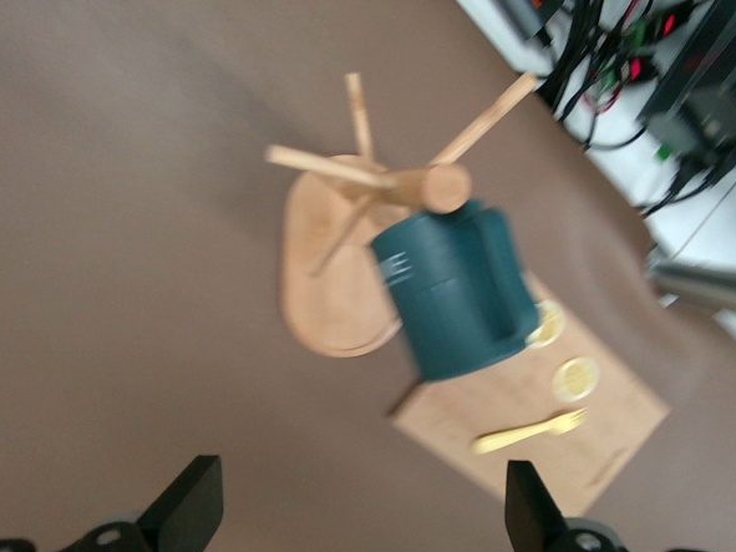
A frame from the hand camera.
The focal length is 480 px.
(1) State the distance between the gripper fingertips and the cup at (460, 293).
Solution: That's about 135 mm.
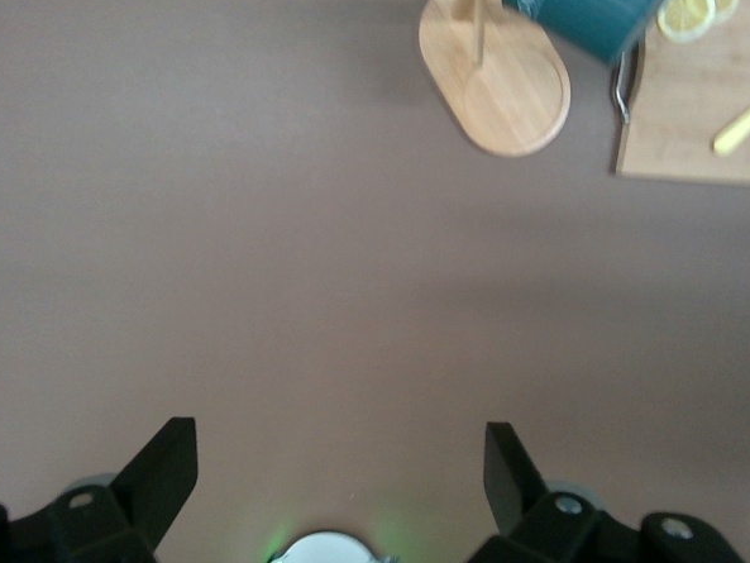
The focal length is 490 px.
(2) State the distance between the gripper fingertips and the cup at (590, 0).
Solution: That's about 330 mm.
